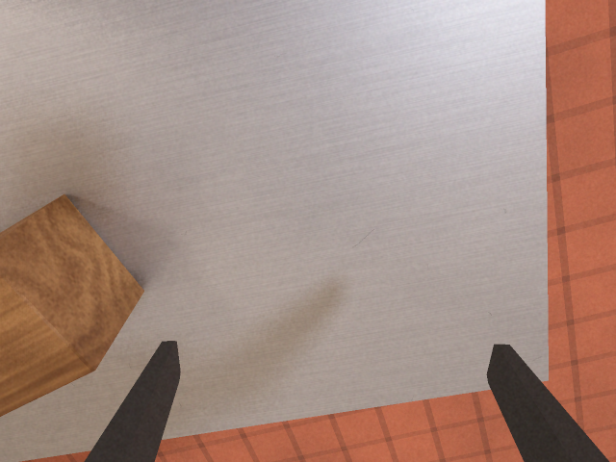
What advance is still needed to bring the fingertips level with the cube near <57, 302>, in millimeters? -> 43mm
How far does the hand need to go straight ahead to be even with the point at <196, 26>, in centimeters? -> 8.8cm
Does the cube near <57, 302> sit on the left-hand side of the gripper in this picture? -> yes
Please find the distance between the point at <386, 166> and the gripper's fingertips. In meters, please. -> 0.093m
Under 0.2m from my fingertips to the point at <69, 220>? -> yes
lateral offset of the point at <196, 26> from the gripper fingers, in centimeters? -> 4.7cm to the left
